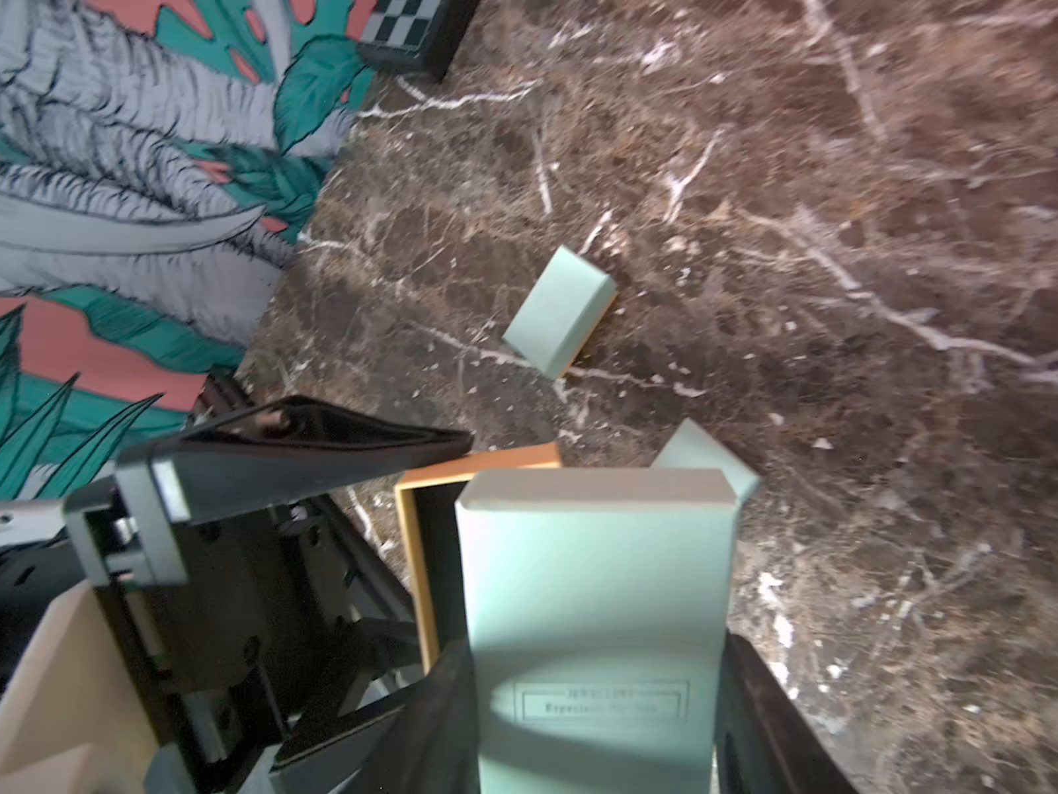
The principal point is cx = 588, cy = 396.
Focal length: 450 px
Operator: Where is the mint-green lift-off lid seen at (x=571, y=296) located with respect to the camera? Answer as x, y, z in inches, with axes x forward, y left, z up.
Robot: [12.7, 0.5, 3.0]
